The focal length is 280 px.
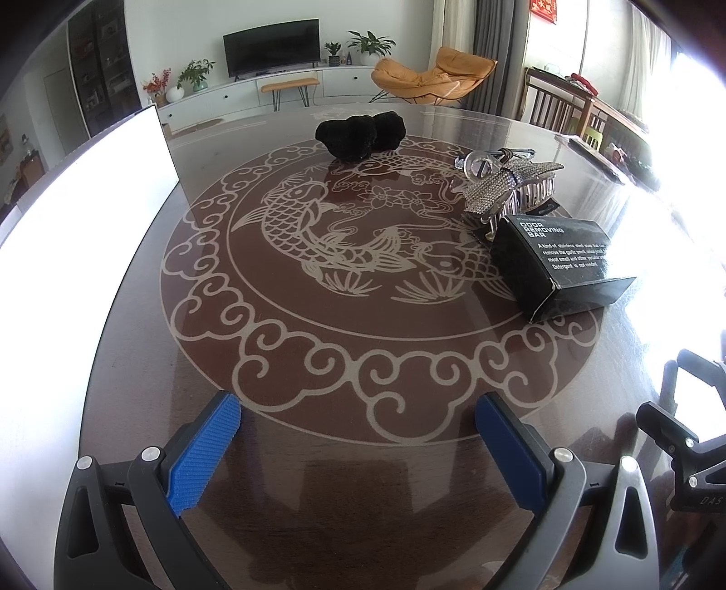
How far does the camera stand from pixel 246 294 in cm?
14.9

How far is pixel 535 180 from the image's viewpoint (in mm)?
147

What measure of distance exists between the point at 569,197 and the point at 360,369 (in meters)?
0.316

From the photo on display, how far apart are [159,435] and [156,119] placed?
28.3 centimetres

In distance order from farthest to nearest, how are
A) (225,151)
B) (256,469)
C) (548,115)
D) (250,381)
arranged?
(548,115) > (225,151) > (250,381) > (256,469)

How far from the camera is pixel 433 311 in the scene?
0.469 ft

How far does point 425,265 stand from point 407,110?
38.7 centimetres

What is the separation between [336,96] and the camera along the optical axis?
2.005 m

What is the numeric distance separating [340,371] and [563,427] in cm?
11.7

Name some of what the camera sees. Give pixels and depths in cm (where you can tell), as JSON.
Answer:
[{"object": "bright white panel", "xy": [68, 236]}, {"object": "dark round table", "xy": [345, 345], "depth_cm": 13.2}, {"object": "black box", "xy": [556, 266], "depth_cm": 11.7}, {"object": "black fuzzy scrunchie", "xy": [359, 134], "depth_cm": 21.0}]

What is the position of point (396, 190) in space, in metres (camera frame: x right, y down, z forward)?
(0.033, -0.101, 0.210)

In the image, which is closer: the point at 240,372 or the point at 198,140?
the point at 240,372

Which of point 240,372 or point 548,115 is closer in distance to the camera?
point 240,372

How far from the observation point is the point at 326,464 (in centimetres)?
10.1

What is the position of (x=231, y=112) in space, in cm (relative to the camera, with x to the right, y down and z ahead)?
(-116.4, -189.2, 191.6)

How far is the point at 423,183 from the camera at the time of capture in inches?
8.63

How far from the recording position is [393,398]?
0.117 meters

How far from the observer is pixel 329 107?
15.16 inches
